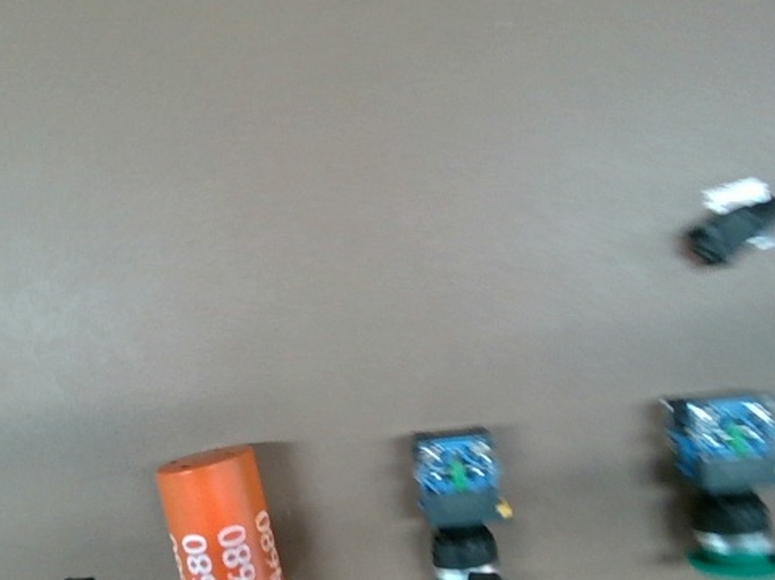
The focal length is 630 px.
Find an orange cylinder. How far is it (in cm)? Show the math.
Position in the image: (211, 492)
Edge pixels: (176, 558), (272, 536)
Apparent span = √((272 − 176)² + (558 − 536)²) = 98 px
True span ≈ 4.2 cm
Distance from the camera = focal length × true span ÷ apparent span = 630 × 4.2 ÷ 98 = 27.0 cm
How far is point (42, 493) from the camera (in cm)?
31.2
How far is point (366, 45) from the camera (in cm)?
29.0
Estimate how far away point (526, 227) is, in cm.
28.8
